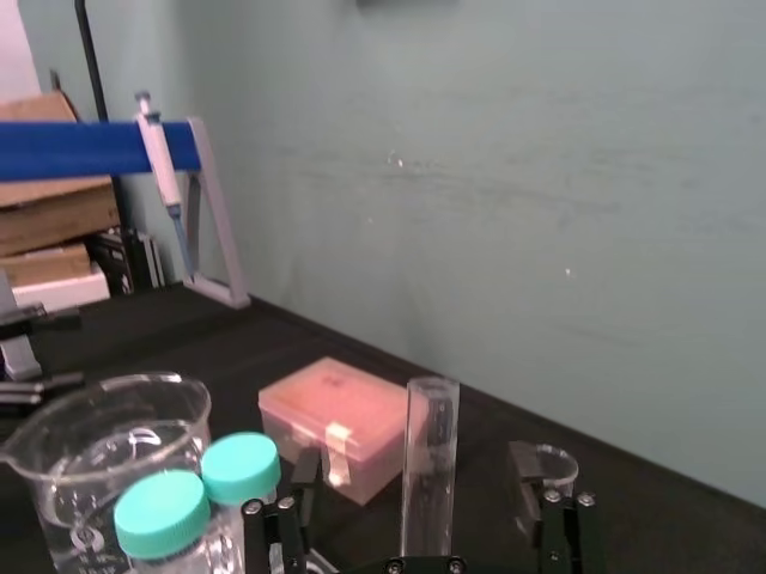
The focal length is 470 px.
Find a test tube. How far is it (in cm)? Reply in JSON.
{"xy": [432, 395], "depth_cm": 15.5}
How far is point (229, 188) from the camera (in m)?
1.255
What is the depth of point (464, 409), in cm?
46.7
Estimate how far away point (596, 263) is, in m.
0.655
